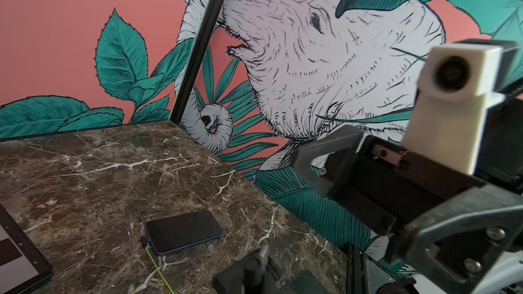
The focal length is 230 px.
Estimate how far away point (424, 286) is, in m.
0.38
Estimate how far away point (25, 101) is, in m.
0.46
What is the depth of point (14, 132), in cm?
47.4
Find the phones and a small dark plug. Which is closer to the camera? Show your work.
Phones: at (184, 231), depth ~ 44.9 cm
Small dark plug: at (254, 274), depth ~ 8.4 cm
Comparison: 8.4 < 44.9
Answer: small dark plug
